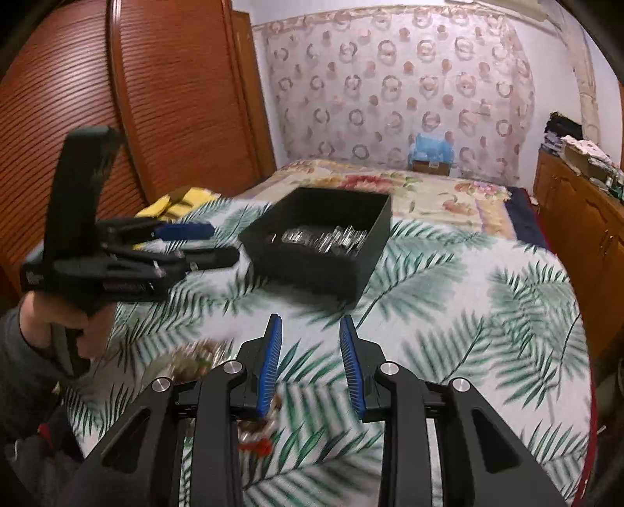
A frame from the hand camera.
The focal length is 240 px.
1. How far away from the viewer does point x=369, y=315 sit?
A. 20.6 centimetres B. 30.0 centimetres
A
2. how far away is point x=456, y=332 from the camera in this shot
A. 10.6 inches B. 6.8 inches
B
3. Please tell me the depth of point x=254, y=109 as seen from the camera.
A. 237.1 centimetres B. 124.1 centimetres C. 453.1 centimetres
B
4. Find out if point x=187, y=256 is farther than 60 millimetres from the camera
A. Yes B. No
A
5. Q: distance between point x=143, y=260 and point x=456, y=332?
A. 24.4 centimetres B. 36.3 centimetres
A
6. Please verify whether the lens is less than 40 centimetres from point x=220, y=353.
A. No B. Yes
B
